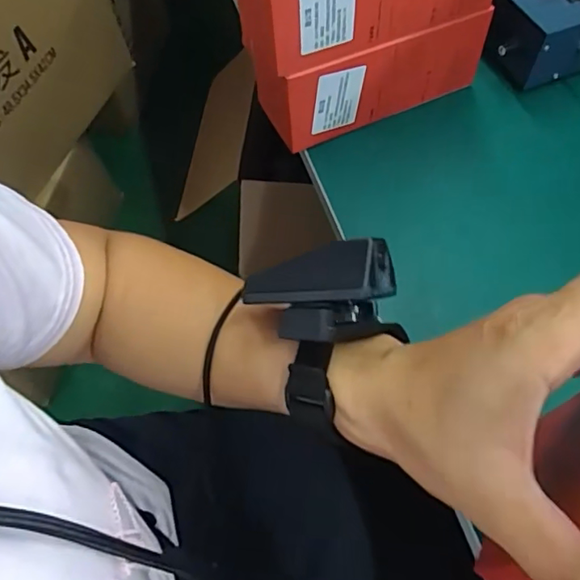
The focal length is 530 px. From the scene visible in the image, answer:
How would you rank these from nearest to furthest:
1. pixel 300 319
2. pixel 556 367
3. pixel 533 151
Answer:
pixel 556 367, pixel 300 319, pixel 533 151

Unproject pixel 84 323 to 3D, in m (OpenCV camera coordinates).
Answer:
(-0.127, 0.017, 0.357)

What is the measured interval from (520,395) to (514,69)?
364 mm

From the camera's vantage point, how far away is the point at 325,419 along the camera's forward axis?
25.4 centimetres

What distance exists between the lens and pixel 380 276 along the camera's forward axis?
0.242m

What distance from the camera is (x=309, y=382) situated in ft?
0.835

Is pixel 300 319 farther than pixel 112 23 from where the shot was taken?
No

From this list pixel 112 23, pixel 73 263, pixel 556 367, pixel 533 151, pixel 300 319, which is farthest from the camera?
pixel 112 23

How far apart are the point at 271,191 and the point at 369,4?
0.528 m

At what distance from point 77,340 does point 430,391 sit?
239 mm

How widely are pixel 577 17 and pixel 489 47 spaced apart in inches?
3.03

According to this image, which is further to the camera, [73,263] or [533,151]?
[533,151]

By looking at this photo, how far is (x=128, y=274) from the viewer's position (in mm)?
343

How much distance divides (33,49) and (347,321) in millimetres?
734

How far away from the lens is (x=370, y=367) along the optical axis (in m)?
0.252

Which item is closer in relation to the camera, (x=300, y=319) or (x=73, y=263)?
(x=300, y=319)

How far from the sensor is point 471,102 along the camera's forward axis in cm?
46.3

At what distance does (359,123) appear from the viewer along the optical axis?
436 mm

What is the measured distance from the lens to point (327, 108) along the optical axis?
1.320ft

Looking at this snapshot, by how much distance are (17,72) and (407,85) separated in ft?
1.949

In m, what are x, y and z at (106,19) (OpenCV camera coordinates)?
(-0.307, -0.456, 0.854)

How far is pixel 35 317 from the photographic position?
283 mm

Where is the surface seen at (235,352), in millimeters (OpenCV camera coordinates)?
(-26, 29, 284)
